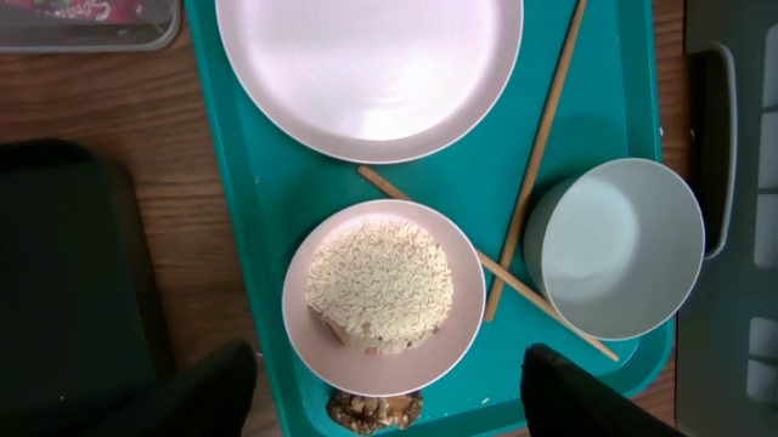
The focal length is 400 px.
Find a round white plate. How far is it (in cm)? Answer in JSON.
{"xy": [364, 61], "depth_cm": 25.4}
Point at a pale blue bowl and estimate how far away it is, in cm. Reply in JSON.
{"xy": [620, 248], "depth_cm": 29.9}
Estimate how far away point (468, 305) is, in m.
0.254
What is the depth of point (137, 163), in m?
0.245
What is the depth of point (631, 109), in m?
0.288
